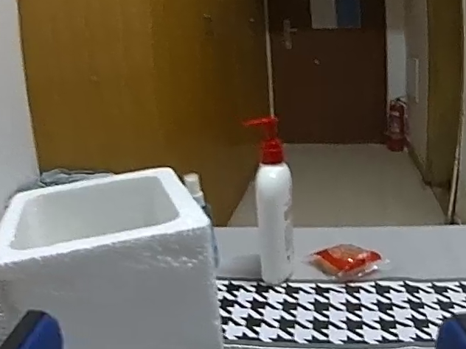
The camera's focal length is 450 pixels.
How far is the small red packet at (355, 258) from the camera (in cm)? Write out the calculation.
True size ≈ 7.5 cm
Edge pixels: (320, 269), (376, 252)
Apparent size = sqrt((376 - 320)^2 + (269 - 252)^2) = 59 px
Distance = focal length * true size / apparent size = 450 * 7.5 / 59 = 57.2 cm
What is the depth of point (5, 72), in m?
1.53
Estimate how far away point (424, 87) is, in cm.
294.1
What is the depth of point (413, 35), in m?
3.28
